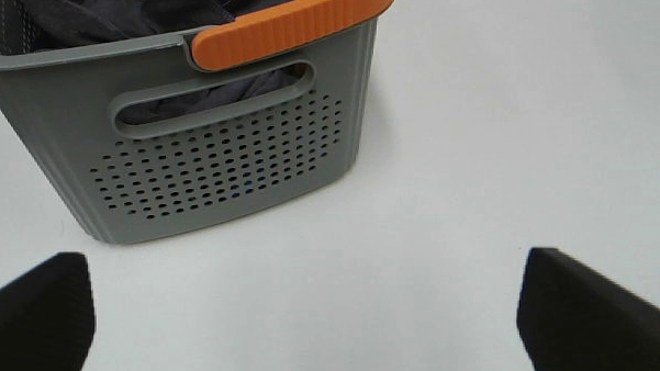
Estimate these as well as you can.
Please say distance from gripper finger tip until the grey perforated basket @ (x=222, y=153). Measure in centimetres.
Approximately 23.9 centimetres.

